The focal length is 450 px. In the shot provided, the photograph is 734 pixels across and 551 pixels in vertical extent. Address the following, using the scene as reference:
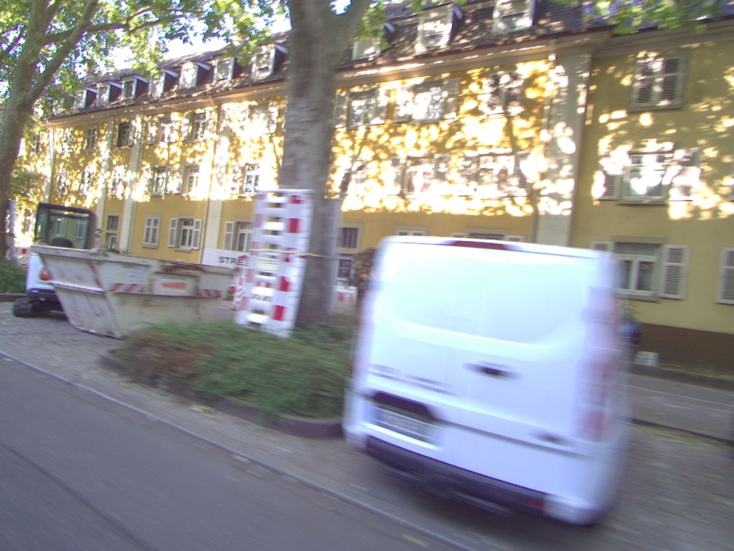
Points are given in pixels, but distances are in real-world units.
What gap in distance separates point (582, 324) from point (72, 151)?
37.0 meters

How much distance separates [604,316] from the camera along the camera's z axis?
2.81 m

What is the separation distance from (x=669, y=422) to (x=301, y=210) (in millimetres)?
6198

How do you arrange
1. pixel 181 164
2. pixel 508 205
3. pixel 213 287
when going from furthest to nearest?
pixel 181 164
pixel 508 205
pixel 213 287

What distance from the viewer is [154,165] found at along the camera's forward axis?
1050 inches

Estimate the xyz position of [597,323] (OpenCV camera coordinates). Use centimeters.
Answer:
(140, 28, 281)

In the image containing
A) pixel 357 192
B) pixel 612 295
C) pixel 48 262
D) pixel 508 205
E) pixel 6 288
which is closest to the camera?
pixel 612 295

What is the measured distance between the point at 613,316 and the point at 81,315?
28.5 ft

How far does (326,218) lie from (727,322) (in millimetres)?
13250

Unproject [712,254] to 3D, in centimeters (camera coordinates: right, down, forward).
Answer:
(1028, -61, 1394)

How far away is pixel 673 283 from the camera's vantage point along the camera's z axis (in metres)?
14.3

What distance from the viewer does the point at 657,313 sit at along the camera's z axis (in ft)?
47.4

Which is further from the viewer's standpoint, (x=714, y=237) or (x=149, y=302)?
(x=714, y=237)

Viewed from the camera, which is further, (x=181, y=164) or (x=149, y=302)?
(x=181, y=164)

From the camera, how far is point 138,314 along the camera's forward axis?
811 cm

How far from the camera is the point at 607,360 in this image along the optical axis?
2784mm

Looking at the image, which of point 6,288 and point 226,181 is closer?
point 6,288

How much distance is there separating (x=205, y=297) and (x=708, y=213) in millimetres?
14602

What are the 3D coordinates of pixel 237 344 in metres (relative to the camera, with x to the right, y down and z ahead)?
(-1.65, 0.83, 5.66)

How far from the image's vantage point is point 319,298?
6610 millimetres

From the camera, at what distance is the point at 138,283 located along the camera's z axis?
8060mm

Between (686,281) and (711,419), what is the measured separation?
836 centimetres

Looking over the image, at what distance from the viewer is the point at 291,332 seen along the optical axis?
6172mm
